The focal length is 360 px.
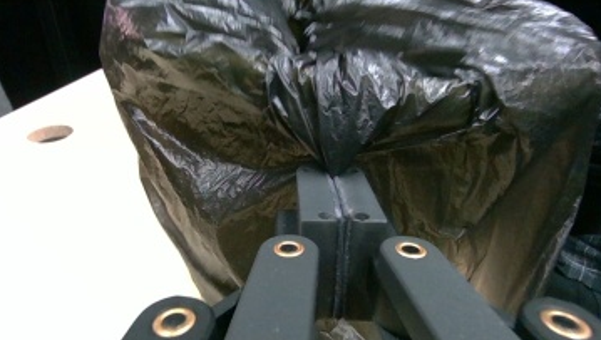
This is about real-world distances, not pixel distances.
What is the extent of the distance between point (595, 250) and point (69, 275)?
1.773ft

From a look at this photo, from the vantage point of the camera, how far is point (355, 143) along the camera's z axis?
0.111 metres

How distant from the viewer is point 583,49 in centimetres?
11.9

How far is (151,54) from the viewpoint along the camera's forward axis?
13.3cm

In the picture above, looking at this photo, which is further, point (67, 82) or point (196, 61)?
point (67, 82)

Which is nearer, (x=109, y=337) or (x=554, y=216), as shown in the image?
(x=554, y=216)

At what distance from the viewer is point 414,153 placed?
12.5cm

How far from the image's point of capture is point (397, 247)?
74mm

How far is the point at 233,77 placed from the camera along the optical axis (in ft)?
0.405

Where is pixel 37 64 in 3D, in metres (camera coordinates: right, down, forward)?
(-1.027, -0.412, 1.388)

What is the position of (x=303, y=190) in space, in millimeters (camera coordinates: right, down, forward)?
(1, 5, 96)

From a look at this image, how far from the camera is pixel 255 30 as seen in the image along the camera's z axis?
0.459 feet

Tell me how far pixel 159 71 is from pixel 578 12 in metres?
1.471

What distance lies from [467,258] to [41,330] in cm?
26.3

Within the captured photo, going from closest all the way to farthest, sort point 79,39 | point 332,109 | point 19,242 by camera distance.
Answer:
point 332,109 < point 19,242 < point 79,39

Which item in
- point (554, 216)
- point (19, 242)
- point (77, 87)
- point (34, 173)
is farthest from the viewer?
point (77, 87)

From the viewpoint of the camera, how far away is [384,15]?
147mm

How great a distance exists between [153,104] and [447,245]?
0.132 metres

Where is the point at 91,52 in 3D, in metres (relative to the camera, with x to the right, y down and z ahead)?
(-0.912, -0.511, 1.554)

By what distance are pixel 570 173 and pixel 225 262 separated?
134mm

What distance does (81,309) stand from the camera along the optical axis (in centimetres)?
24.9

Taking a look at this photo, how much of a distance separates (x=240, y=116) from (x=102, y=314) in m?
0.204
